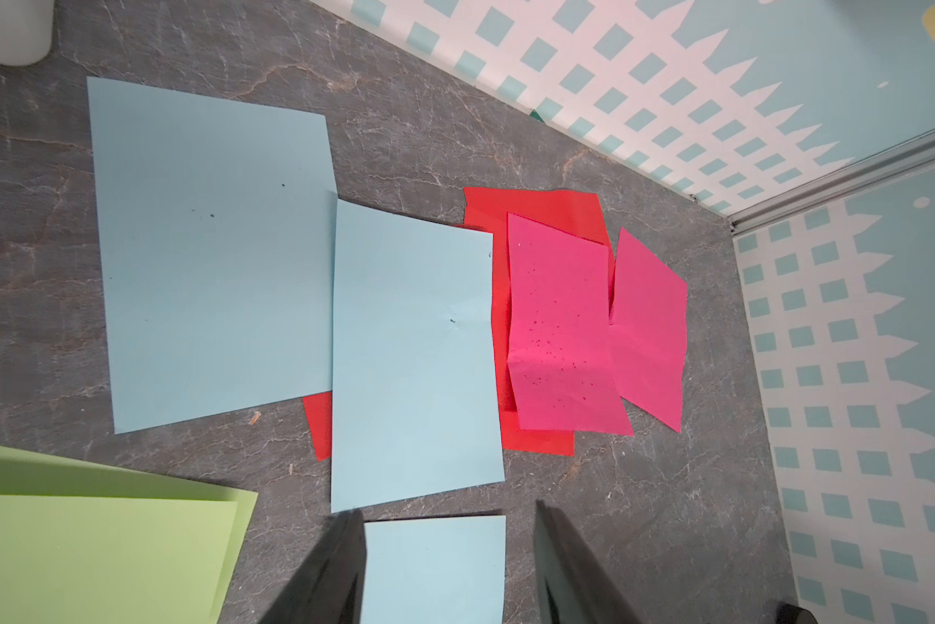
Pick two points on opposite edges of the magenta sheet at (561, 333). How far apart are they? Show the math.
Physical span ≈ 20.3 cm
Edges: (547, 226), (574, 429)
Apparent span = √((574 − 547)² + (429 − 226)²) = 205 px
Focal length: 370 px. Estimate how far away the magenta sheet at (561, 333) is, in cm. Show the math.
Distance = focal length × physical span / apparent span = 370 × 20.3 / 205 = 36.6 cm
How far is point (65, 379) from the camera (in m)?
0.202
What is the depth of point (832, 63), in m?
0.418
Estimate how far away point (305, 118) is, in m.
0.301
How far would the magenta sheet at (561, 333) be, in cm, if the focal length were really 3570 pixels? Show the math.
Distance = focal length × physical span / apparent span = 3570 × 20.3 / 205 = 353.5 cm
